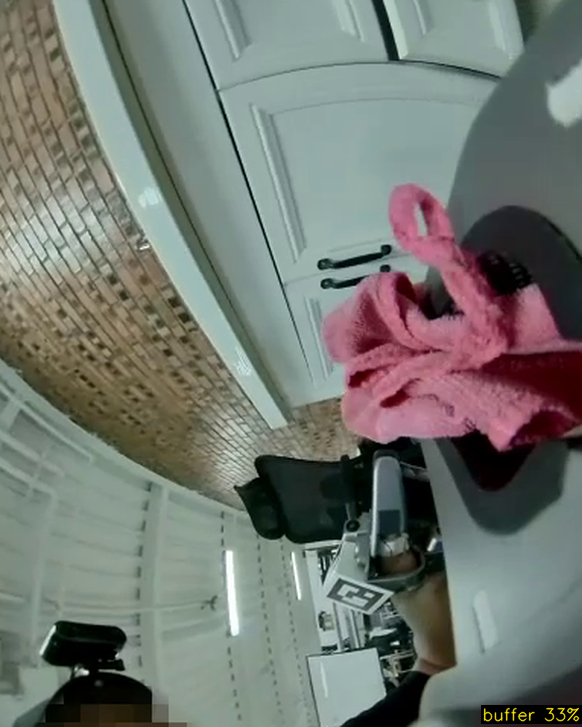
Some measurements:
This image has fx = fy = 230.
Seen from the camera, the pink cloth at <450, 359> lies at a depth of 7.4 cm.
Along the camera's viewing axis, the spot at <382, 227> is 31.4 cm out.
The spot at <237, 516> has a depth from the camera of 345.7 cm.
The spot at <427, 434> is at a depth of 7.7 cm.
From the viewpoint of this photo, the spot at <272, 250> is 32.9 cm away.
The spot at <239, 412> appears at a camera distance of 138.8 cm.
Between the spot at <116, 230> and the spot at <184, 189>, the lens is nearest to the spot at <184, 189>.
